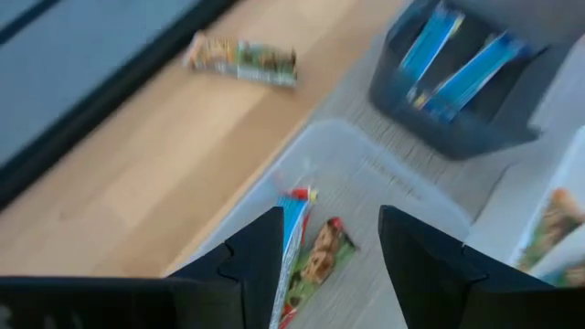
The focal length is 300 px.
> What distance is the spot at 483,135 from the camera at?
Approx. 233 mm.
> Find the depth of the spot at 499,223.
Approx. 233 mm.
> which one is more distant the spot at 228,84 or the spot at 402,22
The spot at 228,84.
